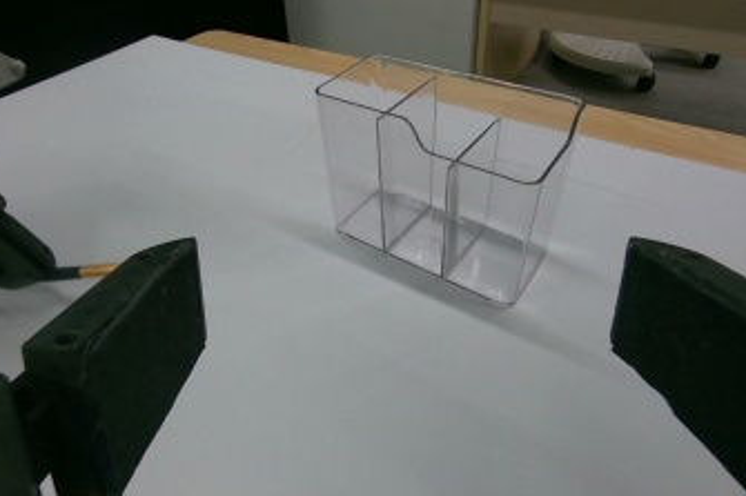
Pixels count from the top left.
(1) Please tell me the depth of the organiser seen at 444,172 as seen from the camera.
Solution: Roughly 0.234 meters
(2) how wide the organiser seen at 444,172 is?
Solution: Roughly 0.130 meters
